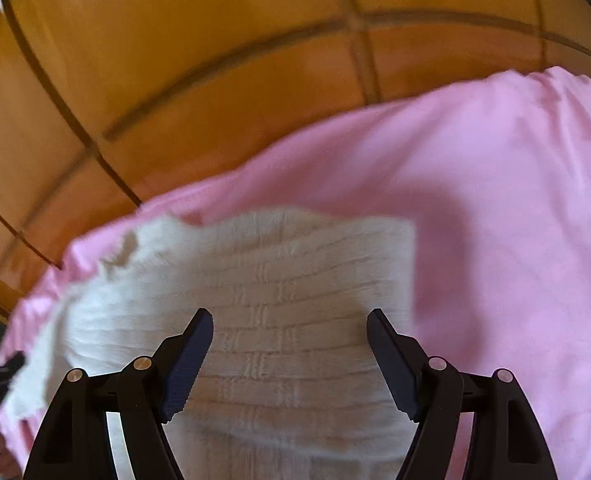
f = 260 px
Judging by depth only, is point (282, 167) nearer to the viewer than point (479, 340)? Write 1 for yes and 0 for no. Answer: 0
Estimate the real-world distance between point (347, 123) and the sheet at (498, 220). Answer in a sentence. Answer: Measured point to point, point (347, 123) and the sheet at (498, 220) are 0.19 m apart.
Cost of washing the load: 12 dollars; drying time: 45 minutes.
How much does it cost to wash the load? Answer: 12 dollars
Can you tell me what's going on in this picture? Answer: A black two-fingered gripper is positioned over a pale, textured cloth lying on pink fabric, with a shiny orange-brown panelled surface behind.
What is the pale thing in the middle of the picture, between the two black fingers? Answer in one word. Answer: Cloth
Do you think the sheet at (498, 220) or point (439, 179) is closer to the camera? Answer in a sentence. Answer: For the sheet at (498, 220) versus point (439, 179), closer to the camera is the sheet at (498, 220).
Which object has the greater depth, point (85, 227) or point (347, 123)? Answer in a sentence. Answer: Ranking point (85, 227) and point (347, 123) by depth, the farther comes out as point (85, 227).
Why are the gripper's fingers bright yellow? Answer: They're black, not yellow.
